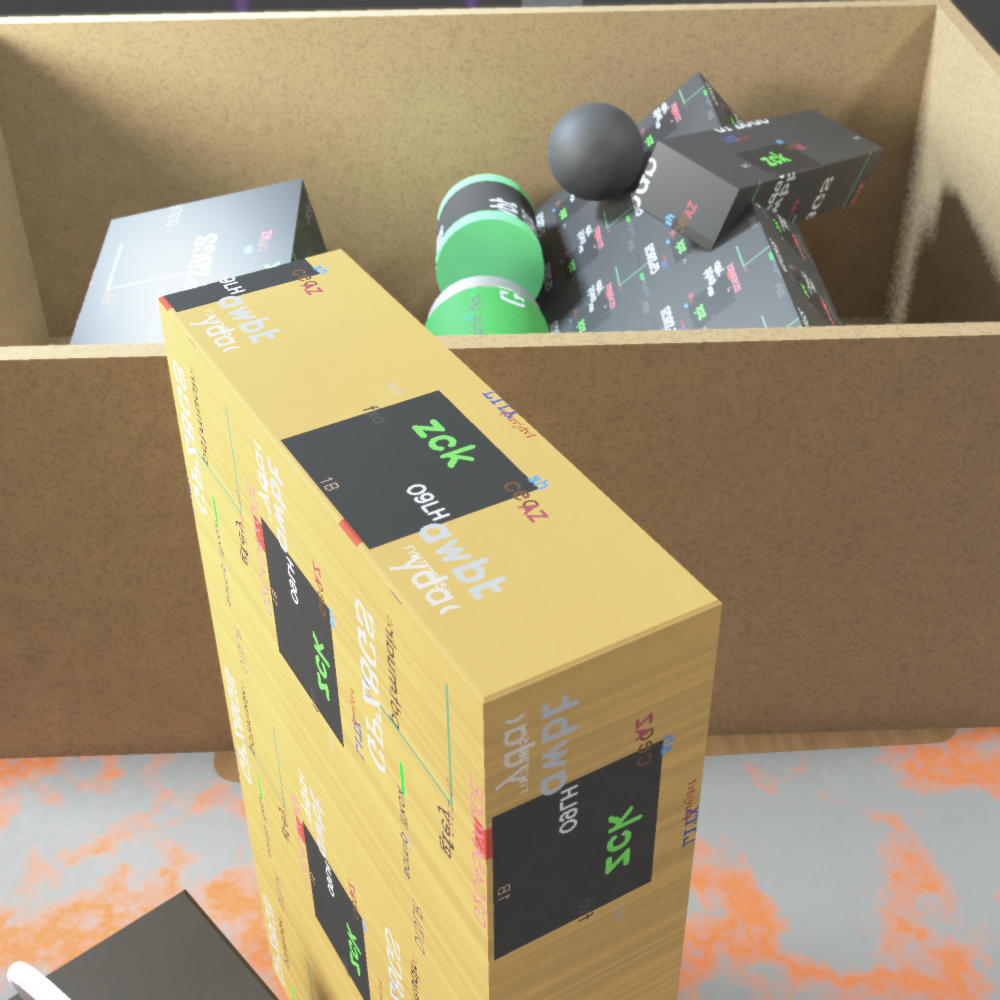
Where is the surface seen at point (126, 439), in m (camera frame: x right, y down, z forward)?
(-0.150, -0.024, 0.573)

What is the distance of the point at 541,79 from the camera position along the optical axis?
0.890 meters

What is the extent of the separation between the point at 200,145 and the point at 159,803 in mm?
444

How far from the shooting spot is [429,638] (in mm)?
286

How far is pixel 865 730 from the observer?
690mm

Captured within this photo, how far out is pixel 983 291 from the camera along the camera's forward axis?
0.808 metres

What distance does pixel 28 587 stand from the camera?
24.29 inches

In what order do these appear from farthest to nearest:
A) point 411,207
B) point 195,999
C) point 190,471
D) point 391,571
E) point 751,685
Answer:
point 411,207
point 751,685
point 195,999
point 190,471
point 391,571

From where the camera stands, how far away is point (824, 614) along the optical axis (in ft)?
2.110

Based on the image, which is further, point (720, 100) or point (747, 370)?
point (720, 100)

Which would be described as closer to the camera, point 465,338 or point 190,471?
point 190,471

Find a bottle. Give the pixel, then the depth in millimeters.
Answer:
(488,234), 786 millimeters

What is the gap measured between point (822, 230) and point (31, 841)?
2.064ft

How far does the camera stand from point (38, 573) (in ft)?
2.009

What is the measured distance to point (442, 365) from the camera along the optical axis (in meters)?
0.367

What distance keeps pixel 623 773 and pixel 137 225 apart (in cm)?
51.1

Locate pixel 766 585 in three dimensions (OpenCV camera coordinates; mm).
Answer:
(118, 38, 632)

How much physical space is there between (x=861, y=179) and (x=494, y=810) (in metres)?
0.639
